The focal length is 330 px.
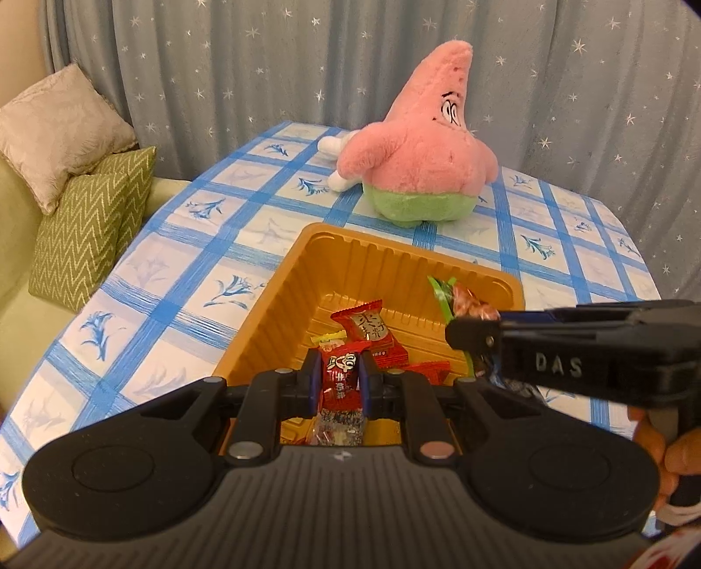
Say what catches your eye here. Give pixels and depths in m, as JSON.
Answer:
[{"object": "orange tray", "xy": [279, 298], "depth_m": 0.249}, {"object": "pink plush", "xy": [421, 152], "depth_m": 0.327}]

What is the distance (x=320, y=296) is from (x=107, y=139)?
36.73 inches

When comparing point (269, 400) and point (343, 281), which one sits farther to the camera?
point (343, 281)

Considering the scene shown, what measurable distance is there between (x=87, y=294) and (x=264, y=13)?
2.508 feet

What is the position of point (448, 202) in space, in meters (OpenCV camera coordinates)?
(0.124, -0.087, 0.358)

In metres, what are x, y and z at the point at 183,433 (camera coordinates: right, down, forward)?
(-0.036, 0.035, 0.061)

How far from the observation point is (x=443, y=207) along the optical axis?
0.361 metres

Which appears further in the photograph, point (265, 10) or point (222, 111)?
point (222, 111)

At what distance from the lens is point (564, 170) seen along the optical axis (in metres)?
0.604

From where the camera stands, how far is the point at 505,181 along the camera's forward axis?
21.67 inches

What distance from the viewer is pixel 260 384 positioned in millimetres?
90

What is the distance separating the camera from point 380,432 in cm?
23.4

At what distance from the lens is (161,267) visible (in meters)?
0.340

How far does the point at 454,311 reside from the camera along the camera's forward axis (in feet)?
0.617

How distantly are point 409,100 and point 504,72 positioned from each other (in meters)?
0.307

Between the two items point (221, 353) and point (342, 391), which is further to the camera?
point (221, 353)

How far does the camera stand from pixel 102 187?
0.620 meters

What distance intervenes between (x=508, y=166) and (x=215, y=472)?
710 millimetres
